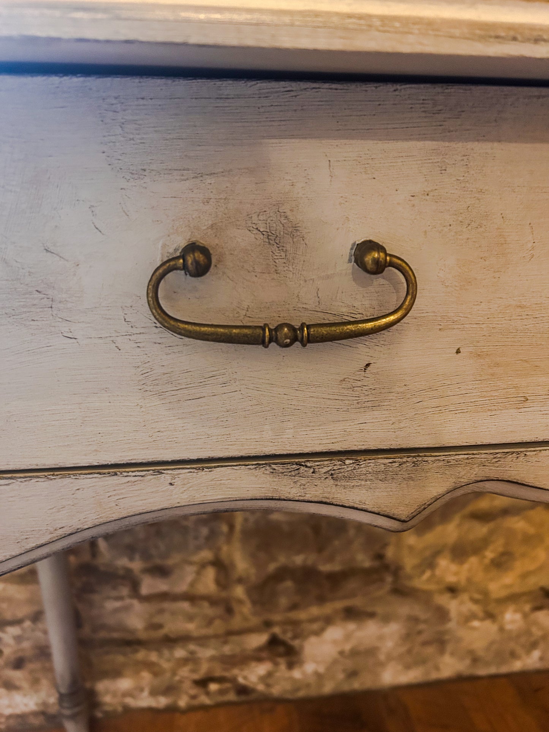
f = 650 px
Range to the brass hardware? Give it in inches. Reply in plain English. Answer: 9.3 inches.
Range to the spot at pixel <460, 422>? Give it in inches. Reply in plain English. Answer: 10.8 inches.
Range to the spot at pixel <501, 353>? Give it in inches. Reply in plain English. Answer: 10.5 inches.
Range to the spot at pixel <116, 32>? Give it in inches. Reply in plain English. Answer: 7.7 inches.
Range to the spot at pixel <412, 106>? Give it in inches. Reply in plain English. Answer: 9.3 inches.
